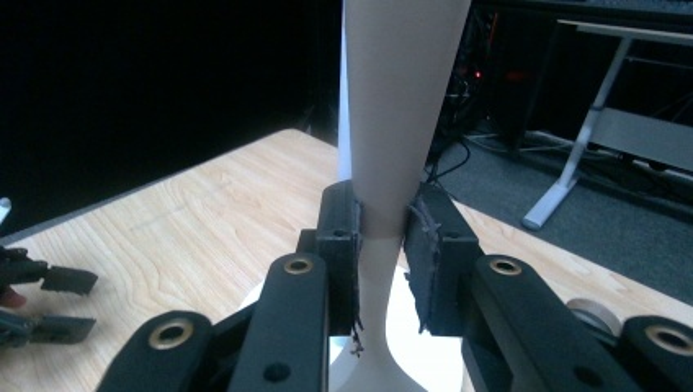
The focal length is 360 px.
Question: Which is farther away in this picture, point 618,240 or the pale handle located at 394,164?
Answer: point 618,240

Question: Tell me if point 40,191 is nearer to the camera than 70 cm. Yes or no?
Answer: no

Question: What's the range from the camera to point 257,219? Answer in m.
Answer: 0.465 m

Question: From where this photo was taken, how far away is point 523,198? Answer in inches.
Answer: 58.5 in

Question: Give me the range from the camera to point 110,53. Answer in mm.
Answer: 1172 mm

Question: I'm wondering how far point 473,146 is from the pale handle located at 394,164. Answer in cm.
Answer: 191.4 cm

